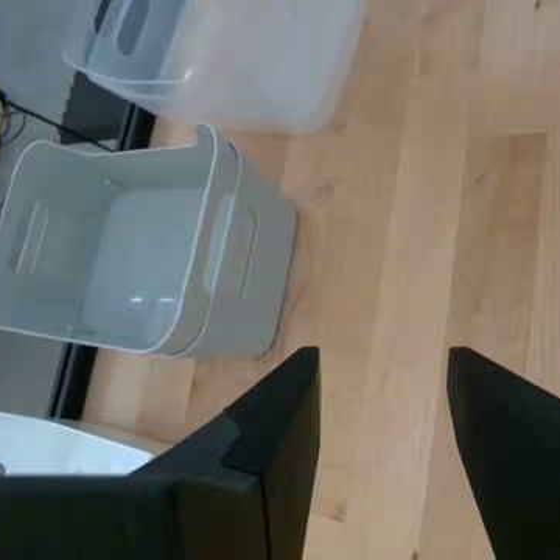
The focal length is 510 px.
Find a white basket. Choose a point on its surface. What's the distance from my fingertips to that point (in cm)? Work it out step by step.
Where the fingertips would meet: at (385, 372), depth ≈ 11.0 cm
White basket: at (139, 266), depth ≈ 40.8 cm
Ahead = object depth - fingertip depth = 40.8 - 11.0 = 29.8 cm
Right of the fingertips ≈ -17.2 cm
Down from the fingertips ≈ -3.3 cm
Distance = √(ahead² + right² + down²) = √(29.8² + (-17.2)² + (-3.3)²) = 34.6 cm
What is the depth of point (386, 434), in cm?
30.1
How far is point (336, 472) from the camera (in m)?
0.310
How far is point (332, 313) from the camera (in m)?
0.338
